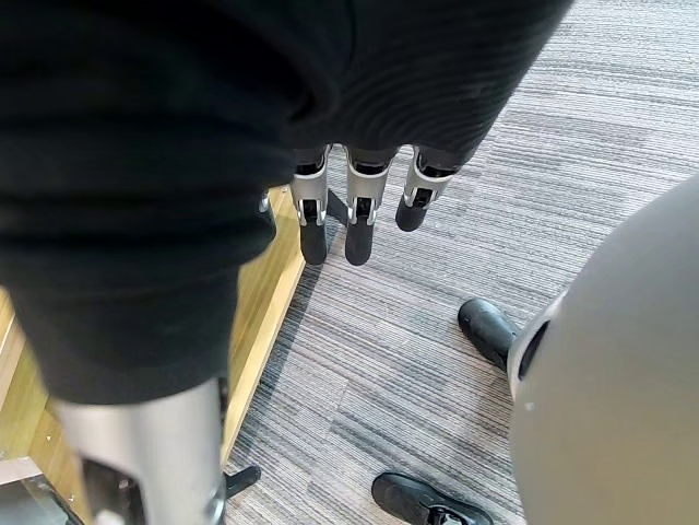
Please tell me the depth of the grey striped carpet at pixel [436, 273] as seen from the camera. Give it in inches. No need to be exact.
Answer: Roughly 22 inches.
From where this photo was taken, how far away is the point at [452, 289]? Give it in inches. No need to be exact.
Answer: Roughly 22 inches.
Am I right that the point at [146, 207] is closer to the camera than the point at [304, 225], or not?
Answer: Yes.
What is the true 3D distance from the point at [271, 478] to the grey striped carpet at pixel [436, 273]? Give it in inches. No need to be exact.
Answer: Roughly 19 inches.
